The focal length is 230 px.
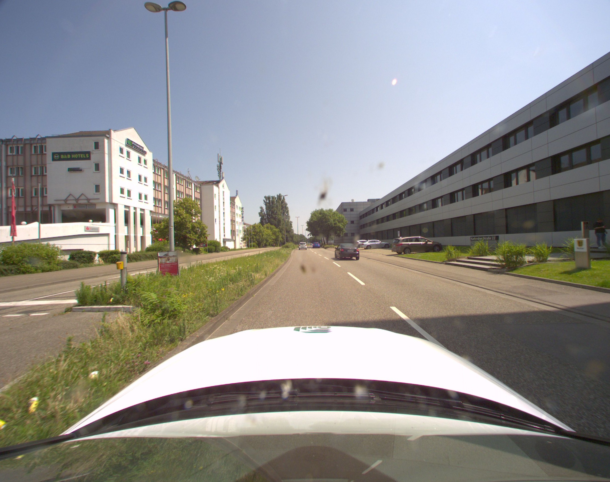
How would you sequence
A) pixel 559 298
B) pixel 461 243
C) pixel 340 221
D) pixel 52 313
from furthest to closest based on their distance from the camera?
pixel 340 221 → pixel 461 243 → pixel 52 313 → pixel 559 298

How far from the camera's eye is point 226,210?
64353 millimetres

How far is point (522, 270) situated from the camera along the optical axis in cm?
844

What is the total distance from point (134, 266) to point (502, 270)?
2554 cm

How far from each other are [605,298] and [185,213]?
39121 millimetres

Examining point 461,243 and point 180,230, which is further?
point 180,230

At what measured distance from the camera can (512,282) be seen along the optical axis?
24.3 ft

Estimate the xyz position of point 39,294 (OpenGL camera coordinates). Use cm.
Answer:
(-1086, -217, -917)

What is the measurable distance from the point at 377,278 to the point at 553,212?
16.7 meters

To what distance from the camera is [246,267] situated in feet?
31.5

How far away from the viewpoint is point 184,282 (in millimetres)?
6279

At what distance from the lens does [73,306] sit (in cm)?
648

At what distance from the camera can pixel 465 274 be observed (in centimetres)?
947

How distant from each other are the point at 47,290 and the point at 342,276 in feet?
43.4

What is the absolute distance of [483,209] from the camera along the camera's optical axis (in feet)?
74.4

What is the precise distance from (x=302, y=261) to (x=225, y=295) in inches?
507

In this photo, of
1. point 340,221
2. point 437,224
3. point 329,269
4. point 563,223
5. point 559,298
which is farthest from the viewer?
point 340,221

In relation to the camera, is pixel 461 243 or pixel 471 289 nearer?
pixel 471 289

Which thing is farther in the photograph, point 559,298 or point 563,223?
point 563,223

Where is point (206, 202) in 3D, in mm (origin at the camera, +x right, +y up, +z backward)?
(-25400, 8947, -56476)

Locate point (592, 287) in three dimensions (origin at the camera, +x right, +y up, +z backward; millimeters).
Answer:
(7415, -1249, -5972)

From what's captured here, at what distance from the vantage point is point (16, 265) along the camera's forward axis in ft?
47.7

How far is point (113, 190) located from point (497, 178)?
1792 inches
